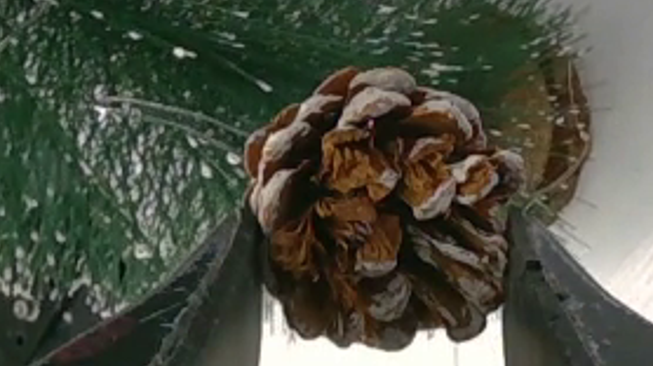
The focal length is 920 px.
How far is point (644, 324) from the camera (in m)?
0.100
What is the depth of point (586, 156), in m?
0.327
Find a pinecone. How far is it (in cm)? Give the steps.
Position in the image: (379, 191)
Edges: (384, 69), (384, 348)
Apparent size = 348 - 69 = 279 px
Real size ≈ 4.1 cm
Distance from the camera = focal length · real size / apparent size = 920 · 4.1 / 279 = 13.5 cm
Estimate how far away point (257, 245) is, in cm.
13.4
